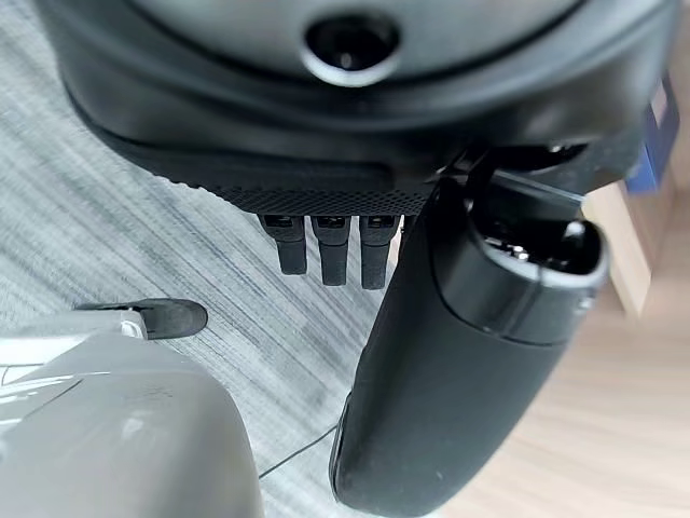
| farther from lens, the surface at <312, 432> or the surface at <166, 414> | The surface at <312, 432>. |
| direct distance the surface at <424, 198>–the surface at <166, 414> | 111 mm. |
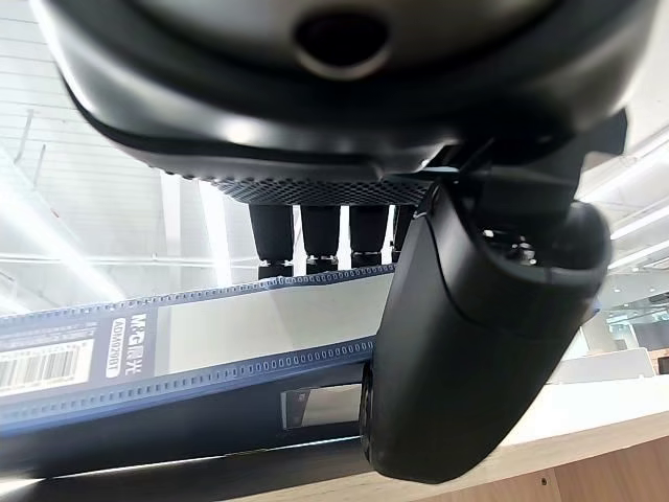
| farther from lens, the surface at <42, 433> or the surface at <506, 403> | The surface at <42, 433>. |
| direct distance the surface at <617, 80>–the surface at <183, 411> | 135 mm. |
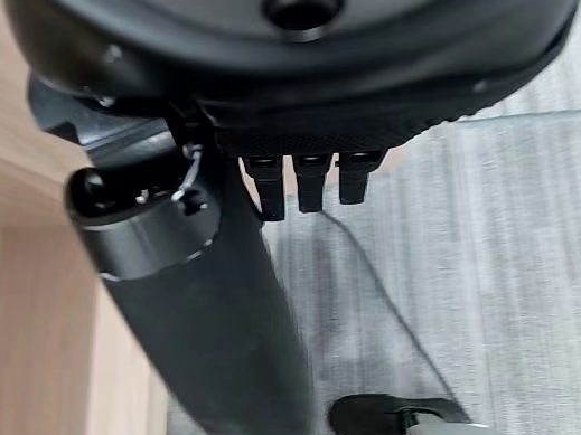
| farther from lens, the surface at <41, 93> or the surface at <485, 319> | The surface at <485, 319>. |
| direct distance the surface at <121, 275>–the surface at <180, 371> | 30 mm. |
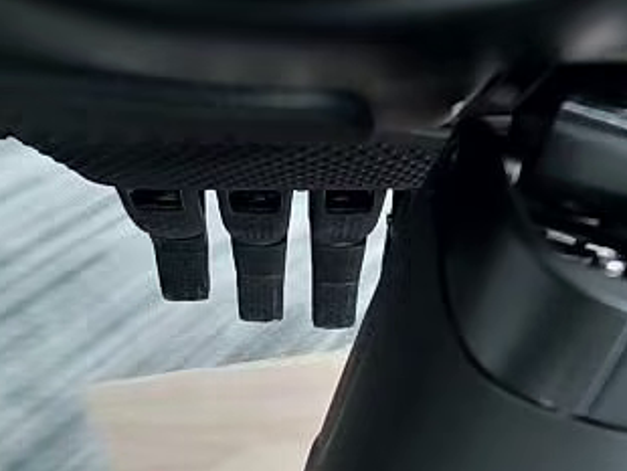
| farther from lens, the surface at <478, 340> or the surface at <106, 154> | The surface at <106, 154>. |
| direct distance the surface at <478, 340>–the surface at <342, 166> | 36 mm. |
